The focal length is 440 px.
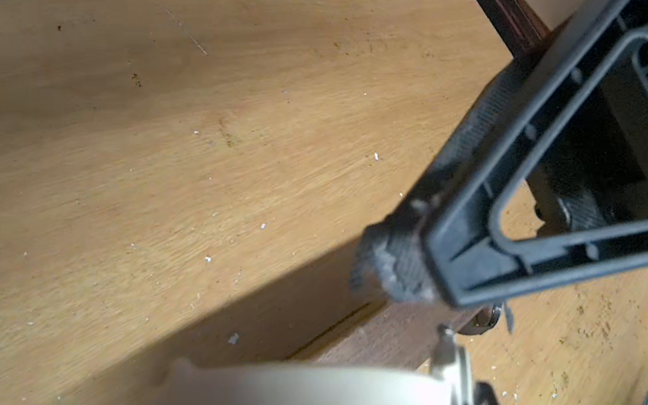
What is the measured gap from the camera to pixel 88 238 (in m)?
0.345

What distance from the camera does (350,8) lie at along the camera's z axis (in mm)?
544

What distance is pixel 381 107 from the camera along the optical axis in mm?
499

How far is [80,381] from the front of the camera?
12.38 inches

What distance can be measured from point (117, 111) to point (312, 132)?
0.155m

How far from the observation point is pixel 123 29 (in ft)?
1.357

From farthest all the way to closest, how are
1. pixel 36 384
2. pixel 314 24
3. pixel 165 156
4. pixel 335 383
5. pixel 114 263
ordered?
pixel 314 24
pixel 165 156
pixel 114 263
pixel 36 384
pixel 335 383

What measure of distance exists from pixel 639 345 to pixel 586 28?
1.954 feet

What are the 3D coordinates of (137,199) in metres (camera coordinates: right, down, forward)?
(-0.126, -0.005, 0.366)

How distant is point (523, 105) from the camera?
0.274ft

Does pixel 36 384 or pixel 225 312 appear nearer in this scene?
pixel 36 384

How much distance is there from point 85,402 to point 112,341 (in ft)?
0.102

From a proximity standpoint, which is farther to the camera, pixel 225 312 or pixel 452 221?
pixel 225 312

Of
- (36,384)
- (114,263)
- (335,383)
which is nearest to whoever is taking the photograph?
(335,383)

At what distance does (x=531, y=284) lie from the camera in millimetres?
88

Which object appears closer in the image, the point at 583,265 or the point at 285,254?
the point at 583,265

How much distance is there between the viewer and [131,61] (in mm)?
405

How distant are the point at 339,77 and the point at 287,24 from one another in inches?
2.97

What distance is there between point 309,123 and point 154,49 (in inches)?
5.55

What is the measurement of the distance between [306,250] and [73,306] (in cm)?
15.2

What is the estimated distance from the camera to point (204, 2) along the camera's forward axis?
45.7cm

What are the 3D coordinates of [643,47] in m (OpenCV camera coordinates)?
(0.073, -0.033, 0.085)

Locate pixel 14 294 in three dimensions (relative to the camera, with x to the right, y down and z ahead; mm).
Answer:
(-171, 46, 320)
